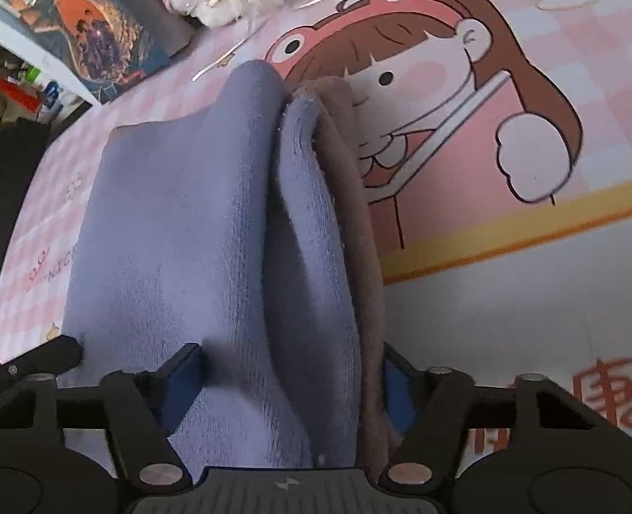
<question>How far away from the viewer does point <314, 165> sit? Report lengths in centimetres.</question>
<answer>15.8 centimetres.</answer>
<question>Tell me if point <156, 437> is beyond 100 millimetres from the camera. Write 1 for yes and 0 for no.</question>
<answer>0</answer>
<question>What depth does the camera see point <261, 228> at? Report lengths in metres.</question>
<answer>0.156 metres.</answer>
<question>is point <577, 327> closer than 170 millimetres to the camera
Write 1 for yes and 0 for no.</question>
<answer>1</answer>
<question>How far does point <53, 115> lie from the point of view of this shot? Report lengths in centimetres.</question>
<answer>61.6 centimetres.</answer>
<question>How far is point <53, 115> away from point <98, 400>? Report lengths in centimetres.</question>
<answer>73.8 centimetres.</answer>
